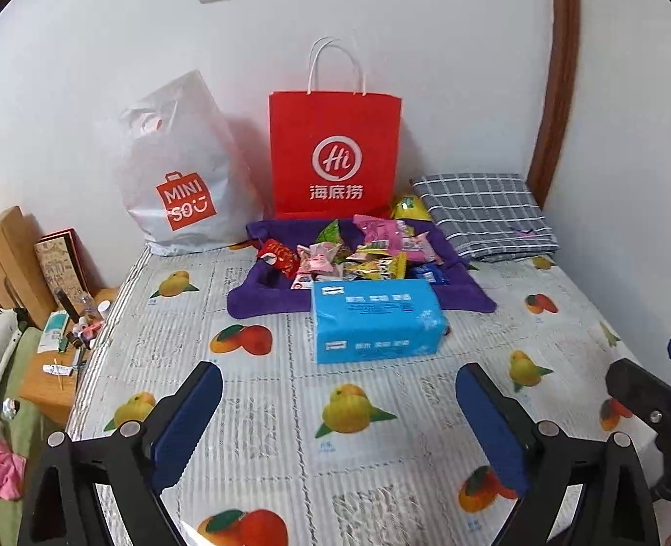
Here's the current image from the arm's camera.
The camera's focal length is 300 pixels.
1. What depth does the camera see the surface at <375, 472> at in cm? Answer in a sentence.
It's roughly 24.1 cm from the lens.
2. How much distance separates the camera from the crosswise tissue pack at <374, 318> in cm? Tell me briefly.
33.1 cm or so.
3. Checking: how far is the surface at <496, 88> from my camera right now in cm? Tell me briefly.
54.2 cm, roughly.
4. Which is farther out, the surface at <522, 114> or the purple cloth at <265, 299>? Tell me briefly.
The surface at <522, 114>, I'd say.
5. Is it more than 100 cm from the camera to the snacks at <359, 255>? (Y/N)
N.
